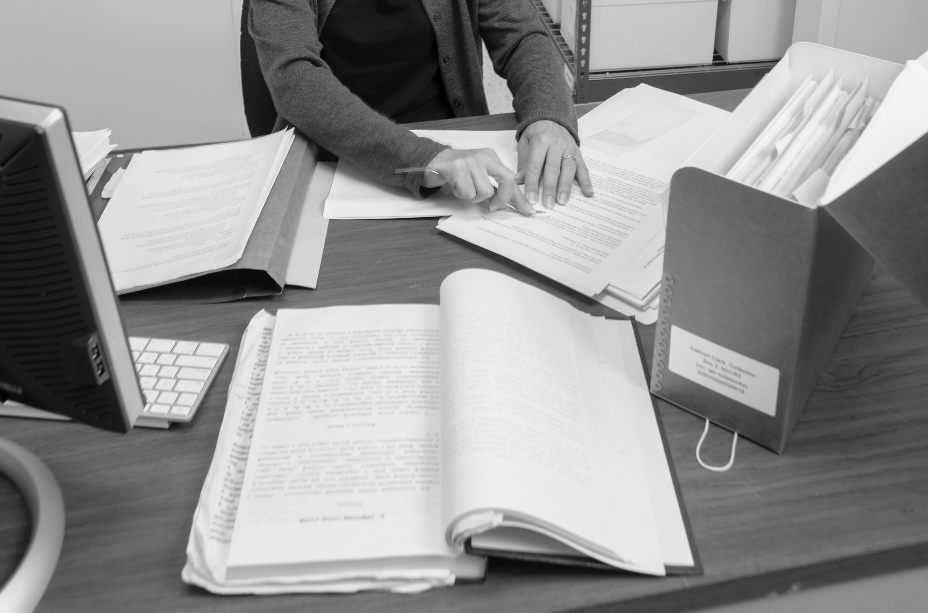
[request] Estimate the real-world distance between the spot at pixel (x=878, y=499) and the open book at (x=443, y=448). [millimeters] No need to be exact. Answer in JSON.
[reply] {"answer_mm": 359}
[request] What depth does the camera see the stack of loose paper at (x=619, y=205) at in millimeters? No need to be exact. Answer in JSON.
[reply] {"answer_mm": 1302}
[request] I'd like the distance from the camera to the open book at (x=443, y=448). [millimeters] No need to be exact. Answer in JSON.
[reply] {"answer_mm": 959}
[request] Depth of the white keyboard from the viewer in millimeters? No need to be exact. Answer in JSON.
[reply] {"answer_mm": 1084}
